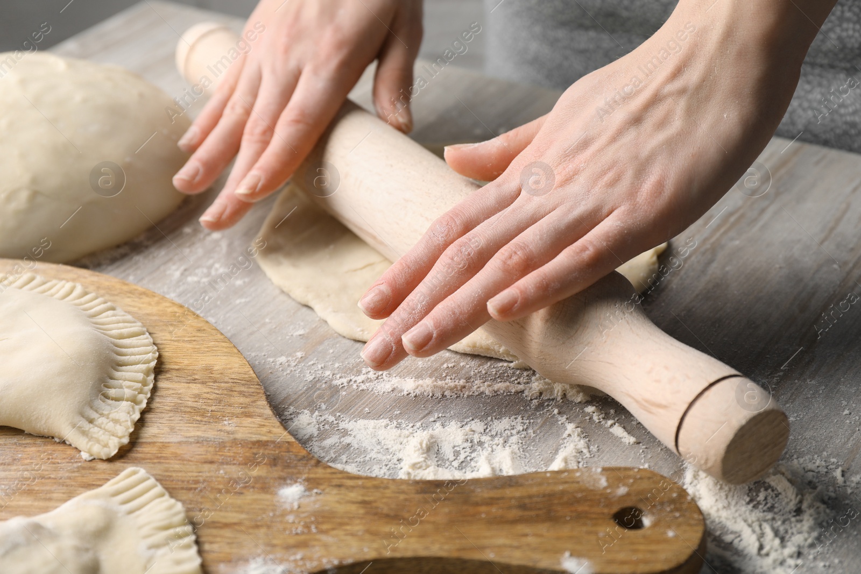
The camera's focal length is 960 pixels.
quick q: pixel x=273, y=246 under 0.7 metres from the cam?
Options: No | Yes
Answer: Yes
Could you estimate how far the wooden rolling pin located at x=551, y=333 is from the camera?
Options: 0.413 metres | 0.241 metres | 0.707 metres | 1.211 metres
Answer: 0.413 metres
Find the distance between pixel x=701, y=10 and the wooden rolling pin located at x=551, y=333.
Options: 0.233 metres | 0.161 metres
Answer: 0.161 metres
